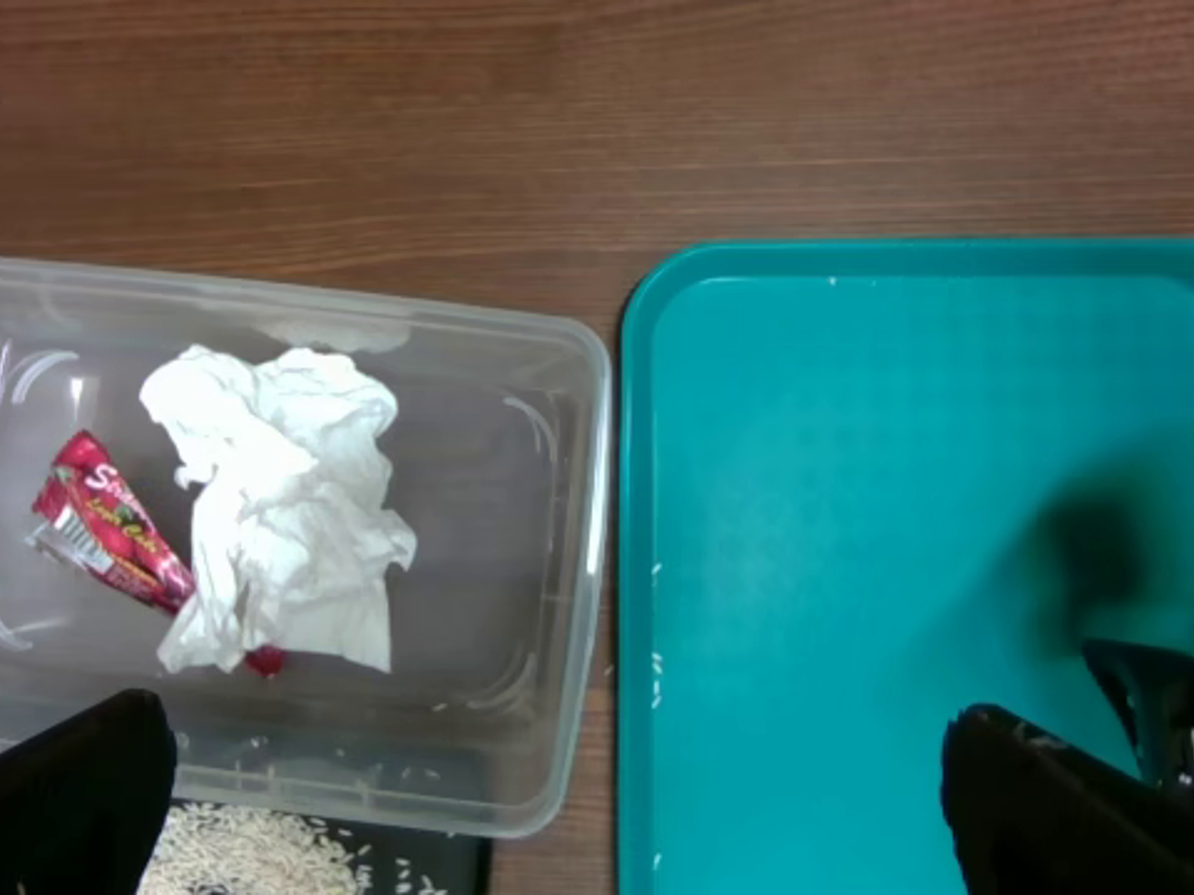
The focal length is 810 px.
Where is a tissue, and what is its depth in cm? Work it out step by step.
Pixel: (274, 423)
Edge pixels: (277, 359), (277, 645)
Size in pixels = 645 - 359 = 286 px
Actual size ≈ 12.5 cm
Distance from the camera = focal length × actual size / size in pixels = 810 × 12.5 / 286 = 35.4 cm
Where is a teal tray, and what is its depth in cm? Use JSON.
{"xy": [916, 408], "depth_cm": 38.5}
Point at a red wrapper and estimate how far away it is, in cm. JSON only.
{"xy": [98, 535], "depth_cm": 35.3}
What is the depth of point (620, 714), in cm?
37.1
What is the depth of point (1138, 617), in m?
0.372
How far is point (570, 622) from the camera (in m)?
0.293
